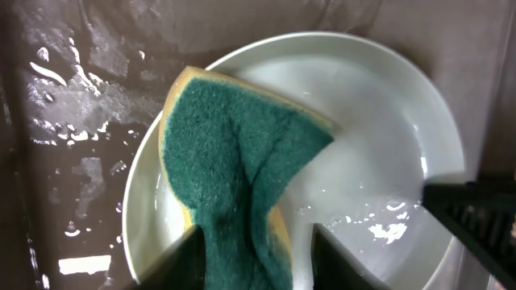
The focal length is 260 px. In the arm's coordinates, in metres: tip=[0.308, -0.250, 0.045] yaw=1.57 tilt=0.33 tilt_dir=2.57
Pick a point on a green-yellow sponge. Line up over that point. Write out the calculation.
Green-yellow sponge: pixel (243, 172)
Going straight down, the gripper lands at: (246, 211)
Error right in the image ≈ -0.001 m
Error up in the image ≈ 0.017 m
Image right, in the arm's axes = (cos(yaw), sin(yaw)) = (cos(1.57), sin(1.57)) = (0.001, 1.000)
Image up, in the arm's axes = (-sin(yaw), cos(yaw)) = (-1.000, 0.001)
Move = error right × image right + error up × image up = -0.001 × (0.001, 1.000) + 0.017 × (-1.000, 0.001) = (-0.017, -0.001) m
New position = tip + move = (0.308, -0.250) + (-0.017, -0.001) = (0.291, -0.251) m
Length of the move = √((-0.017)² + (-0.001)²) = 0.017 m
Lined up before moving (within 0.02 m)? 0.017 < 0.02, so yes
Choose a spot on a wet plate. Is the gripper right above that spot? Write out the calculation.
Wet plate: pixel (387, 137)
Going straight down, the gripper lands at: (246, 211)
Error right in the image ≈ 0.091 m
Error up in the image ≈ 0.028 m
Image right, in the arm's axes = (cos(yaw), sin(yaw)) = (cos(1.57), sin(1.57)) = (0.001, 1.000)
Image up, in the arm's axes = (-sin(yaw), cos(yaw)) = (-1.000, 0.001)
Move = error right × image right + error up × image up = 0.091 × (0.001, 1.000) + 0.028 × (-1.000, 0.001) = (-0.028, 0.091) m
New position = tip + move = (0.308, -0.250) + (-0.028, 0.091) = (0.280, -0.159) m
Length of the move = √((-0.028)² + 0.091²) = 0.095 m
Lined up (within 0.02 m)? 0.095 ≥ 0.02, so no
